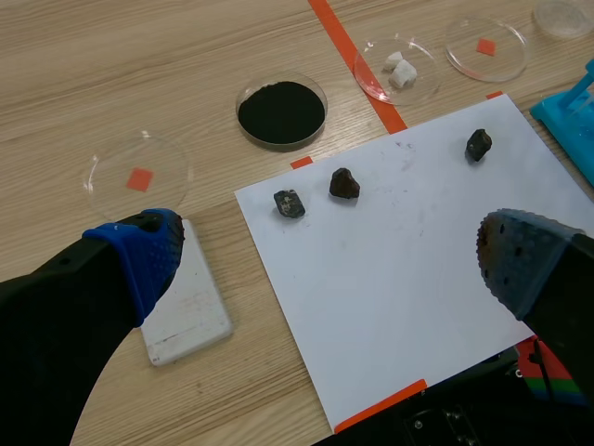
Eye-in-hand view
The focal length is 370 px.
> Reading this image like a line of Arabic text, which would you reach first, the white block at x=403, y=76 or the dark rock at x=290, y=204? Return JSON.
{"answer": "the white block"}
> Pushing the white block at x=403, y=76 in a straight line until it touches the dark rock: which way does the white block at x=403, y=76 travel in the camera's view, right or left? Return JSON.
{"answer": "left"}
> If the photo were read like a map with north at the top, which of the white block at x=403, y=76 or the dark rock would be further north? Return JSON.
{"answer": "the white block"}
